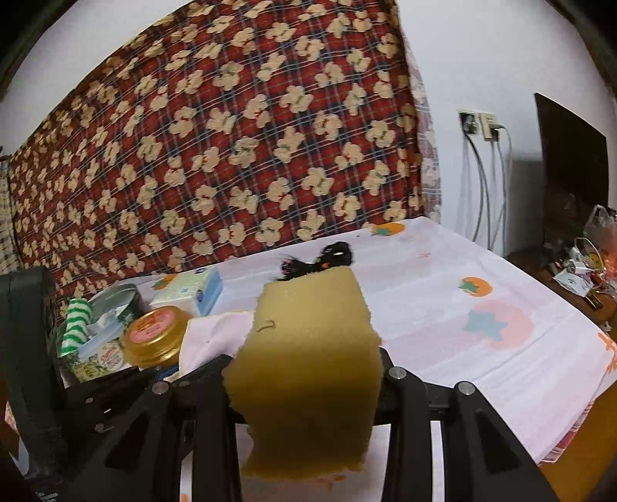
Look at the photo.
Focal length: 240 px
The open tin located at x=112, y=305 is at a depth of 42.4 centimeters.
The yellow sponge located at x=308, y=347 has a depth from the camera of 6.6 centimeters.
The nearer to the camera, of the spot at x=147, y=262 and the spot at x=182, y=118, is the spot at x=182, y=118.
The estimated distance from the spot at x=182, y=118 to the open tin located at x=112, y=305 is 48.1 centimeters.
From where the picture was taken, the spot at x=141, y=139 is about 41.8 centimeters away.
